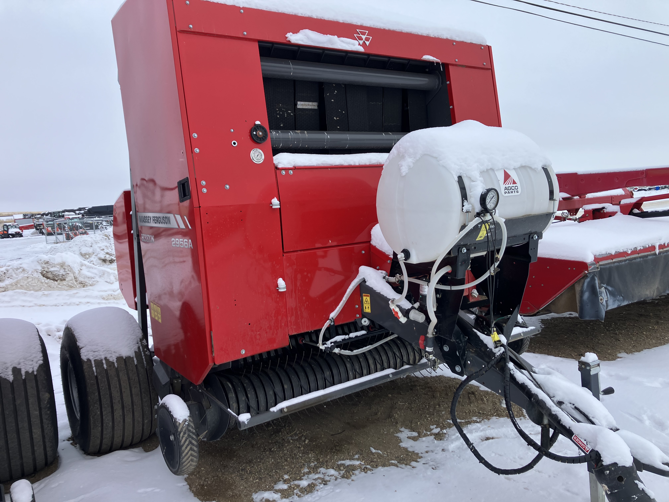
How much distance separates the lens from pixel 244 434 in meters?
3.00

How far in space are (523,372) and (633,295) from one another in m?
1.85

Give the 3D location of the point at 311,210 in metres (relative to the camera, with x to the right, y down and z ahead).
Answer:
(-0.13, -0.22, 2.42)

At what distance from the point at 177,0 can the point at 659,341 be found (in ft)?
16.1

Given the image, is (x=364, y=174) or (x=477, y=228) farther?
(x=364, y=174)

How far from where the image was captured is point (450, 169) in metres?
1.79

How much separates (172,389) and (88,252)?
9392mm

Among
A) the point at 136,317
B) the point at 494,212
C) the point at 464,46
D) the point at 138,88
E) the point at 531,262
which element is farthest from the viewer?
the point at 136,317

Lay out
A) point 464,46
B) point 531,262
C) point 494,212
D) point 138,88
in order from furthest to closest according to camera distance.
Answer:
point 464,46 → point 138,88 → point 531,262 → point 494,212

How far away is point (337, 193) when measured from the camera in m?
2.49

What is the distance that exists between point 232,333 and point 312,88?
5.24ft

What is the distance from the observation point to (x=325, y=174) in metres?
2.46

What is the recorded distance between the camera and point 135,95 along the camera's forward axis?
2.64m

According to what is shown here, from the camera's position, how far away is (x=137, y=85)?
2586 millimetres

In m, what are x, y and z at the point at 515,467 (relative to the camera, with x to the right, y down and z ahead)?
(0.96, 1.14, 2.34)

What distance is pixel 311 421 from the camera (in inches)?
122

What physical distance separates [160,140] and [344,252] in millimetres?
1169

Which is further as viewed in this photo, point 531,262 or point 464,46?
point 464,46

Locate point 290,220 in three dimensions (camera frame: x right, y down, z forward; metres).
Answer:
(-0.24, -0.16, 2.36)

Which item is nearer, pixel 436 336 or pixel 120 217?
pixel 436 336

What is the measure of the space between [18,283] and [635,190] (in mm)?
10061

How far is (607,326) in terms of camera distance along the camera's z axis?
15.8 feet

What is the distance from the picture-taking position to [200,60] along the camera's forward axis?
2154 millimetres
